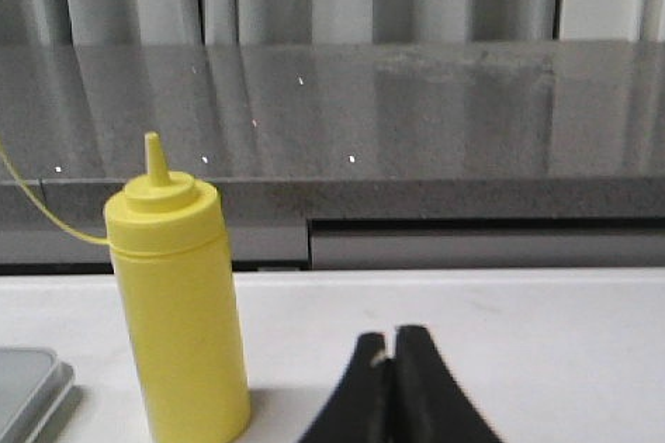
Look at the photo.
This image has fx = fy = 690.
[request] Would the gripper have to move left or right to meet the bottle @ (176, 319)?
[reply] left
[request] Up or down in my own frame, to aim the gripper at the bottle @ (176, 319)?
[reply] down
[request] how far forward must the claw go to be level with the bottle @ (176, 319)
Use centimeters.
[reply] 23.5 cm
